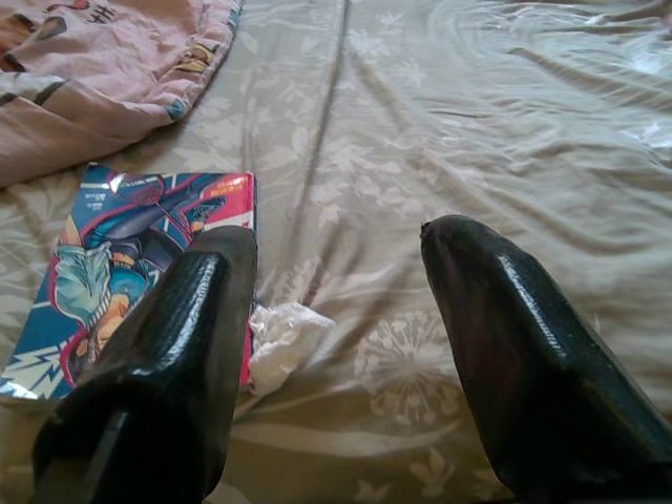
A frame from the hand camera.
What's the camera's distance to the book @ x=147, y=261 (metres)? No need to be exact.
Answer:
0.32 metres
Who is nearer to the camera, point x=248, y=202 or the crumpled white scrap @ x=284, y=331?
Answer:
The crumpled white scrap @ x=284, y=331
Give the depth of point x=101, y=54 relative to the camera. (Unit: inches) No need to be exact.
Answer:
20 inches
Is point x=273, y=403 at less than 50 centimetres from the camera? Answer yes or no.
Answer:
Yes
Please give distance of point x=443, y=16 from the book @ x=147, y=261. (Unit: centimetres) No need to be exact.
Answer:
62 centimetres
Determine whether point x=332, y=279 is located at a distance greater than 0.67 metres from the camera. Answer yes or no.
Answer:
No
